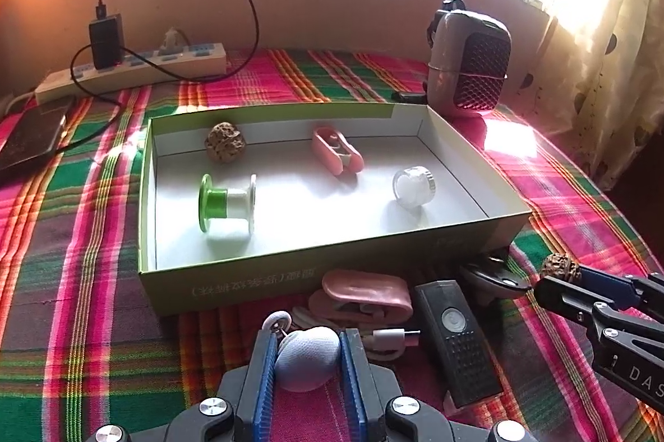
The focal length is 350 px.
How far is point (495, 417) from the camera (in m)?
0.141
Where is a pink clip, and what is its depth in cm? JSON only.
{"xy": [335, 153], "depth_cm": 24.1}
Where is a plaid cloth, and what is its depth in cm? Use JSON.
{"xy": [27, 337], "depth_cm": 13.9}
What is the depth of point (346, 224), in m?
0.218
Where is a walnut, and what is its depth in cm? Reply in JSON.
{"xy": [223, 143], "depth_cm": 22.6}
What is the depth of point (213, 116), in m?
0.237
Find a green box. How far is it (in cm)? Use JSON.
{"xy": [345, 221], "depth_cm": 22.0}
